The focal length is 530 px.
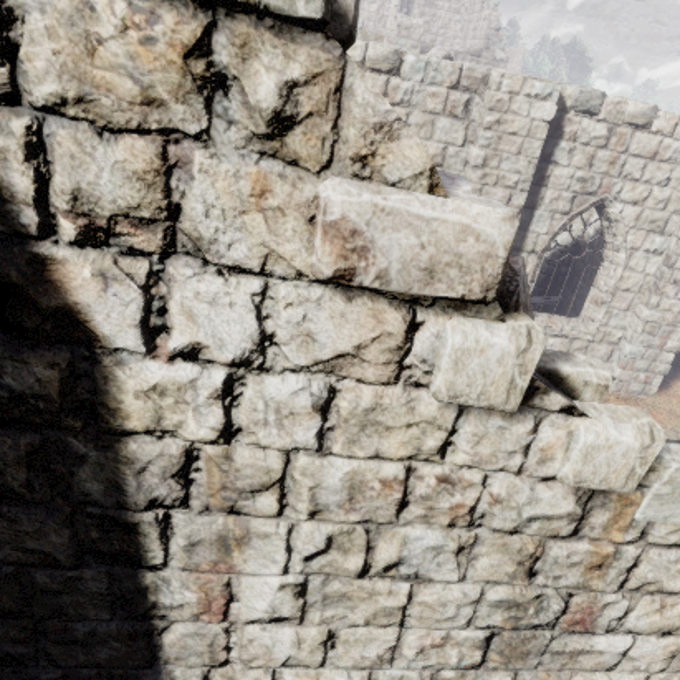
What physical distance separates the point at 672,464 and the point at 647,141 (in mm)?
10219

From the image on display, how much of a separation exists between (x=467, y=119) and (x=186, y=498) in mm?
9751

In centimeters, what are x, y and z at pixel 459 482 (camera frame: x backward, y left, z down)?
(-256, -60, 71)

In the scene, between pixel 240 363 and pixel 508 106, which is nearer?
pixel 240 363

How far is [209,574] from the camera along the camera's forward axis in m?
2.78

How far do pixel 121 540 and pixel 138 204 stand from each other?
1.64 meters

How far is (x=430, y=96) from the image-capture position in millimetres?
10073

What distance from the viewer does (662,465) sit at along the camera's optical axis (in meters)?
2.53

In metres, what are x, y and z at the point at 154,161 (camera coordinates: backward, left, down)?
(-1.86, 0.60, -0.59)

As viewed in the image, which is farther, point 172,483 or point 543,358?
point 543,358

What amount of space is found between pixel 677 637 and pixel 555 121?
962cm

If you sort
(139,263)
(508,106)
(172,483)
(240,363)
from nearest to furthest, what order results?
(139,263)
(240,363)
(172,483)
(508,106)

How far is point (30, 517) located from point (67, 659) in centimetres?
108

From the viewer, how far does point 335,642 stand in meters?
3.10

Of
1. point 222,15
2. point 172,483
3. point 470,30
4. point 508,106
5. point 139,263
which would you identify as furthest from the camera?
point 470,30

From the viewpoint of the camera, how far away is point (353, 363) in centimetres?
223

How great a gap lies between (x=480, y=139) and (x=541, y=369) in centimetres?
839

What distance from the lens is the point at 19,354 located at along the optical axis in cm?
217

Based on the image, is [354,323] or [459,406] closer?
[354,323]

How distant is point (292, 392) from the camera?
2.29m

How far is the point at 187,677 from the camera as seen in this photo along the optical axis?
3174mm

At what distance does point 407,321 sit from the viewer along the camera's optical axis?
215cm

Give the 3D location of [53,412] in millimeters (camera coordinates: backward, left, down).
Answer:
(-2296, 1160, 305)
